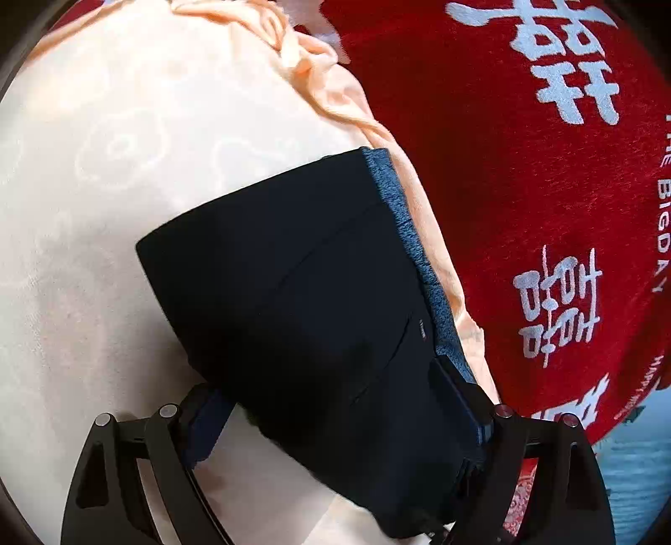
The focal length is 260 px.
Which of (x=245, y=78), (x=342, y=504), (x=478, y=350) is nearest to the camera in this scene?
(x=245, y=78)

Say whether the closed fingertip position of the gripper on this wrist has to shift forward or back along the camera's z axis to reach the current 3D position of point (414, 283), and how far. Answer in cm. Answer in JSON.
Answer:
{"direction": "forward", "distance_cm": 5.3}

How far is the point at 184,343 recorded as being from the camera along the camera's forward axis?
95 millimetres

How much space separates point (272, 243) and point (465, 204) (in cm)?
19.6

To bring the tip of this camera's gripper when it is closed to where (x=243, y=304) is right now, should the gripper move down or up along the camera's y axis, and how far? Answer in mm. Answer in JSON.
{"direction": "up", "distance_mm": 27}

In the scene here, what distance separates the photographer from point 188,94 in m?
0.10

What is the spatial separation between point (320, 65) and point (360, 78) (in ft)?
0.14

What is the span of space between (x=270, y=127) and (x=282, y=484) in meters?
0.22

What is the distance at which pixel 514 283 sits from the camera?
0.26 metres

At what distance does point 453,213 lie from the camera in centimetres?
23.2

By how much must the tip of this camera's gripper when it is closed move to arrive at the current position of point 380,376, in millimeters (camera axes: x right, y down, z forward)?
(27, 23, 26)

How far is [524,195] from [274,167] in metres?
0.22

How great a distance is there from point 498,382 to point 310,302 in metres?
0.41

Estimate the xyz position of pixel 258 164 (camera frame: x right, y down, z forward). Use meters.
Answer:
(-0.044, -0.068, 0.130)

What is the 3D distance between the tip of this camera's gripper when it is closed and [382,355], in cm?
4.2

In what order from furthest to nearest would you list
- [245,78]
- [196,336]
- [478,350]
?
[478,350]
[245,78]
[196,336]

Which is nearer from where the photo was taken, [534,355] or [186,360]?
[186,360]

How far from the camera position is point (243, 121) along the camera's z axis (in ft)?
0.40

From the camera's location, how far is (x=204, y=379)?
9.9 cm

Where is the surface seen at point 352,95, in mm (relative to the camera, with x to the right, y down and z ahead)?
(12, -161, 176)

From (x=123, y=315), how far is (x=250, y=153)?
10.5 centimetres

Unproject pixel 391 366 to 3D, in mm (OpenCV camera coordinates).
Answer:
(36, 53, 164)

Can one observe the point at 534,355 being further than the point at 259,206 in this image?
Yes

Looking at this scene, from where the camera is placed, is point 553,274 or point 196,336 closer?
point 196,336

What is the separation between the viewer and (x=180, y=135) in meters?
0.10

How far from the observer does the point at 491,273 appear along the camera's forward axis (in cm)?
25.9

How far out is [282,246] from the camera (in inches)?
4.60
